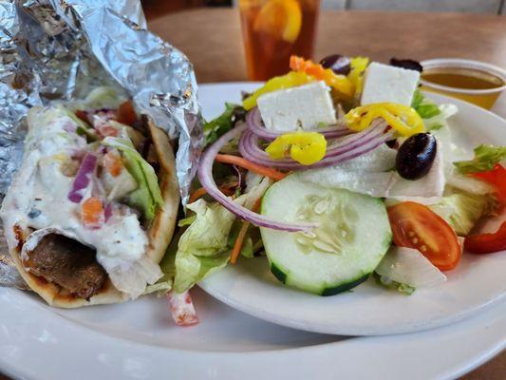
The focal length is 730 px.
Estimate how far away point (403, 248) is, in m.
0.273
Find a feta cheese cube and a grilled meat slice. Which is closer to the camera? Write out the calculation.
Feta cheese cube: pixel (297, 107), depth ≈ 30.9 cm
Grilled meat slice: pixel (66, 265), depth ≈ 28.0 cm
Depths: 28.0 < 30.9
Closer to the camera: grilled meat slice
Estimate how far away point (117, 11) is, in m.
0.309
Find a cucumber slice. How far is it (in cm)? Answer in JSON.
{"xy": [328, 241], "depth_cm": 27.3}
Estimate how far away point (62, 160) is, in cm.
28.7
